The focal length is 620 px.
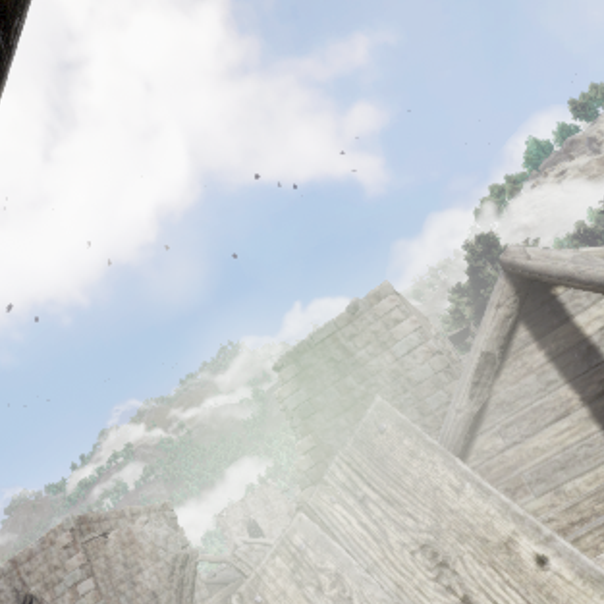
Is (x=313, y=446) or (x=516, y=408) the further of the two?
(x=313, y=446)

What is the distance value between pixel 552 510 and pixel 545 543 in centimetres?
884

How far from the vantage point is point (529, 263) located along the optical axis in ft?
29.5

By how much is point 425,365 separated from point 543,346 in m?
8.04

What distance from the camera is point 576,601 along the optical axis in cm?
101

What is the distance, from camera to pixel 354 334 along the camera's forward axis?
60.0 ft

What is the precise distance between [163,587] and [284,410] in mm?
7401

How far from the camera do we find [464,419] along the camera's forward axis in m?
9.41

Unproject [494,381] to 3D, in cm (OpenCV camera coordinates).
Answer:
(271, 118, 957)

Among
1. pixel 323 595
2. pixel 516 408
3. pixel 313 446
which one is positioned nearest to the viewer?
pixel 323 595

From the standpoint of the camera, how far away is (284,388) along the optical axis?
61.2ft

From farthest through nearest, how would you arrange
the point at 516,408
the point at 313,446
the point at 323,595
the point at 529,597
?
the point at 313,446, the point at 516,408, the point at 323,595, the point at 529,597

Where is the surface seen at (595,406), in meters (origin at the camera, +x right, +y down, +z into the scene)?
(3.83, 1.42, 9.04)

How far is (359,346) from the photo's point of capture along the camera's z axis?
715 inches

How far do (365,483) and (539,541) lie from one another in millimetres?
303

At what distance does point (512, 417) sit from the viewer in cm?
941

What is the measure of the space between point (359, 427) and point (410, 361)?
16577mm

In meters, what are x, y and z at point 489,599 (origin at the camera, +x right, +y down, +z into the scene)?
(0.29, 0.49, 1.06)

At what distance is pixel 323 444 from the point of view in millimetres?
17954

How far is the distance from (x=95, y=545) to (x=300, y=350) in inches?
380

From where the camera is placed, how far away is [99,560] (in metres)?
19.6

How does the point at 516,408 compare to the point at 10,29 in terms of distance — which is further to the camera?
the point at 516,408

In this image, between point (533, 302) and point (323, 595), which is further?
point (533, 302)
